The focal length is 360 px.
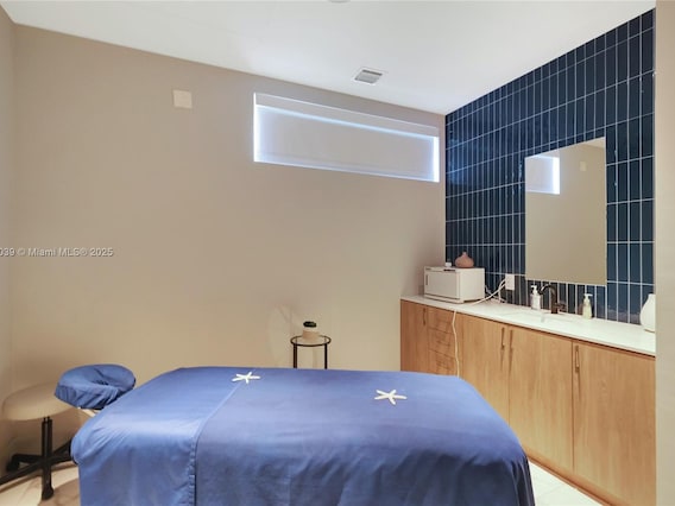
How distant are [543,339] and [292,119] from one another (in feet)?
7.93

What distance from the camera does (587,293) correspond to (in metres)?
2.38

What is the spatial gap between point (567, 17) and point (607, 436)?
7.60 ft

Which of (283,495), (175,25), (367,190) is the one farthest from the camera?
(367,190)

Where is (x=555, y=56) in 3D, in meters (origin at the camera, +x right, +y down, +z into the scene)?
(1.53, -1.38, 2.52)

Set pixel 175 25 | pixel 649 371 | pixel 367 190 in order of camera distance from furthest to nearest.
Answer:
pixel 367 190 > pixel 175 25 > pixel 649 371

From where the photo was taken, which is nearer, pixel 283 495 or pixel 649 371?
pixel 283 495

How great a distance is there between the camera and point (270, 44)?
2.41 m

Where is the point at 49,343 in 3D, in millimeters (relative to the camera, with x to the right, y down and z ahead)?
(-1805, 570, 2284)

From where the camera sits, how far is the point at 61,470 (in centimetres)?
216

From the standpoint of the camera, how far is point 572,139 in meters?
2.48

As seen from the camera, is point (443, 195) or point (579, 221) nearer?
point (579, 221)

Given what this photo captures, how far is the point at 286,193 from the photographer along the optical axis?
9.64ft

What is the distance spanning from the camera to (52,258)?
2301 millimetres

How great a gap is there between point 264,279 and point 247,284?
0.13m

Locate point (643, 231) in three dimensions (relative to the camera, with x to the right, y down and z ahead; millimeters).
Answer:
(1762, -127, 2065)

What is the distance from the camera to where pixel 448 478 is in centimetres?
125

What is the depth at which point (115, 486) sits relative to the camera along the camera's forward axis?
1.37 meters

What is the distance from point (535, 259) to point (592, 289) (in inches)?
17.8

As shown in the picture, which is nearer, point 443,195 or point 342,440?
point 342,440

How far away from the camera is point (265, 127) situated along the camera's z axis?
2.91m

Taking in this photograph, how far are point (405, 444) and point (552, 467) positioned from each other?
146 centimetres

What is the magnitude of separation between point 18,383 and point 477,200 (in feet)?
11.8
